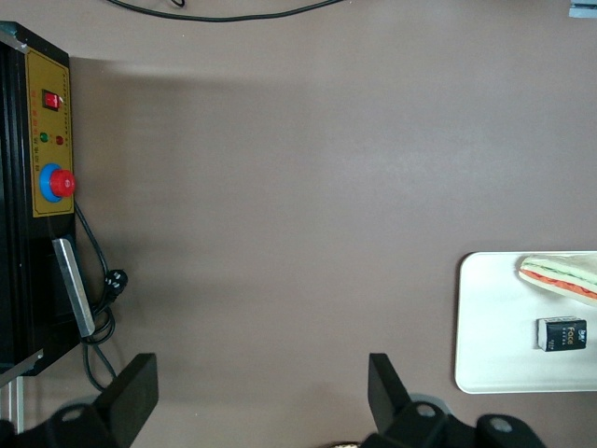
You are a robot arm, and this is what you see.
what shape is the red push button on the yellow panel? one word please round
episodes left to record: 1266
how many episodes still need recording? 1266 episodes
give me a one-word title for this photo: workbench
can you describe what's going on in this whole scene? a black gripper is reaching in from the bottom edge over a plain greyish-beige surface. on the left there's a black box with a yellow control panel, some buttons and a coiled black cable. on the right a white tray holds a sandwich and a small black and white box.
In the actual world, pixel x=196, y=155 is how far from pixel x=306, y=352, in cm? Number only. 37.7
Let me know the depth of the tray near x=493, y=316. I need it in cm. Number only. 62.4
what is distance of the sandwich near x=562, y=277 to the camera
I need it in cm. Number only. 54.7
